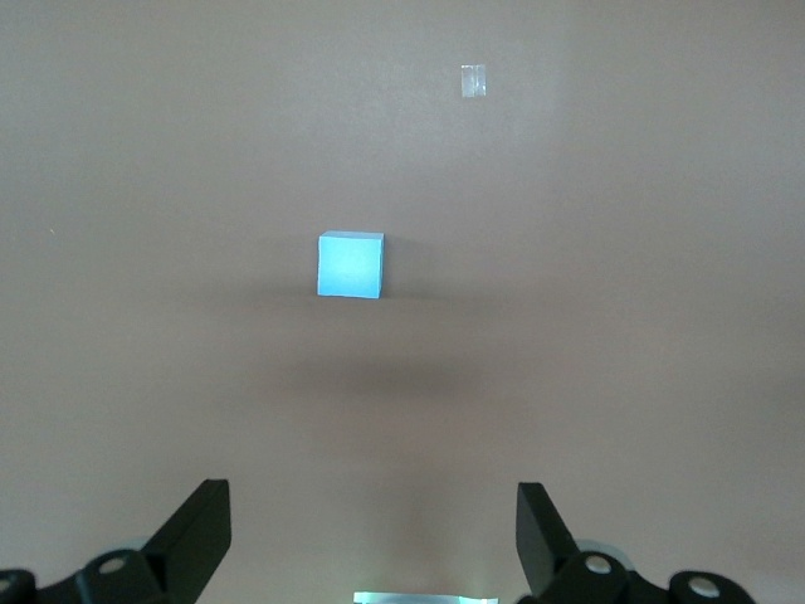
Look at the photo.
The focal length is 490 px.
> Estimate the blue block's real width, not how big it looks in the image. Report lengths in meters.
Measured across, the blue block comes to 0.064 meters.
